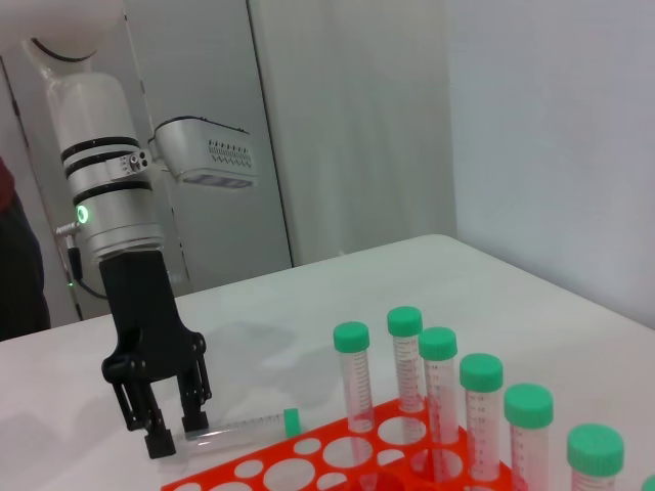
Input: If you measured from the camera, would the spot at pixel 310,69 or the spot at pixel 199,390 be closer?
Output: the spot at pixel 199,390
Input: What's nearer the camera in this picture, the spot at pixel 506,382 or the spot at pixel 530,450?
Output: the spot at pixel 530,450
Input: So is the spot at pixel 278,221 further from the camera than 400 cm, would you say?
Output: nope
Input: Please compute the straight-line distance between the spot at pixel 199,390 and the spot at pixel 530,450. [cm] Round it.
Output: approximately 30 cm
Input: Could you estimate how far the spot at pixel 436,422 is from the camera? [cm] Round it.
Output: approximately 30 cm
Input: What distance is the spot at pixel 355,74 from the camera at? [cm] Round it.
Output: approximately 136 cm
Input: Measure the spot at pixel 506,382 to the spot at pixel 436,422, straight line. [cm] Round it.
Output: approximately 23 cm
